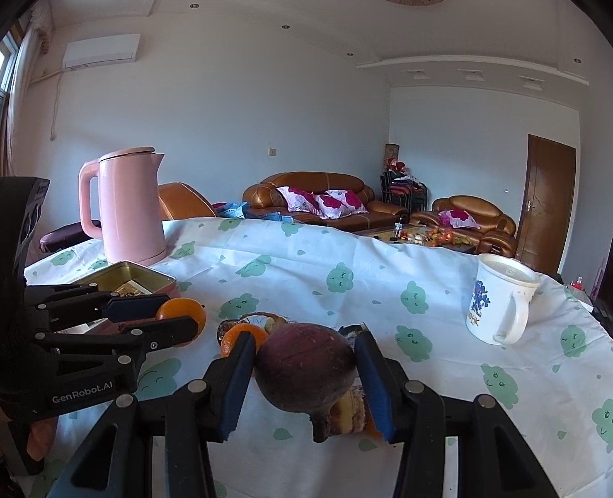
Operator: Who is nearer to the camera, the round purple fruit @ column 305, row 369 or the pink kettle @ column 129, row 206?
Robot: The round purple fruit.
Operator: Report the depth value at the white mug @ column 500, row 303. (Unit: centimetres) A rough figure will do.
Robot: Close to 23 cm.
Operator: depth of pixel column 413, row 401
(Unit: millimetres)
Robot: Around 62 mm.
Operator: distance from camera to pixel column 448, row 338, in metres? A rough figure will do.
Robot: It's roughly 0.26 m from the lens.
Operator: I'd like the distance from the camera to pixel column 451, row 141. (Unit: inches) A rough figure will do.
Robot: Roughly 136 in from the viewpoint.
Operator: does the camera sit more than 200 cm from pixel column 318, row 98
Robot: yes
